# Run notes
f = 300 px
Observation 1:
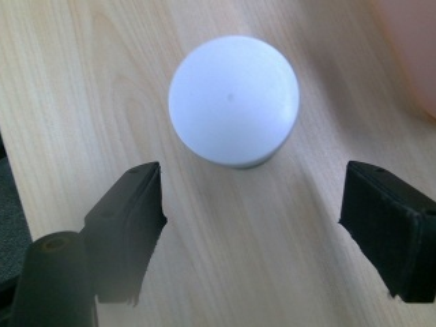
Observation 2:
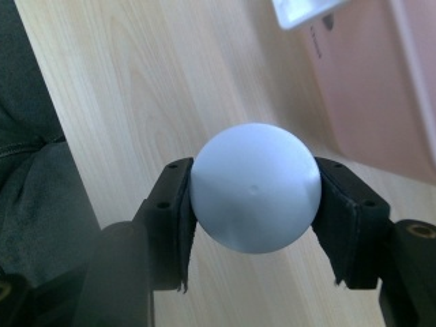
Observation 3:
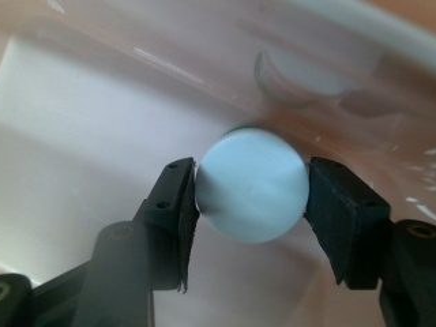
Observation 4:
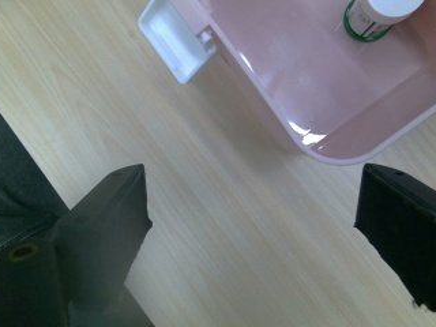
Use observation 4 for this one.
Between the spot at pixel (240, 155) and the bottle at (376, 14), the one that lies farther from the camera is the spot at pixel (240, 155).
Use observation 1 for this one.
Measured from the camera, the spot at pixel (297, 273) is 0.136 m away.
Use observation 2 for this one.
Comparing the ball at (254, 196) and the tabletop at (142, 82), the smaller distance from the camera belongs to the ball.
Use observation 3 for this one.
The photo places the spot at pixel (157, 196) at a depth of 0.079 m.
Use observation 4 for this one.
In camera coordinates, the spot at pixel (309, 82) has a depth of 0.252 m.
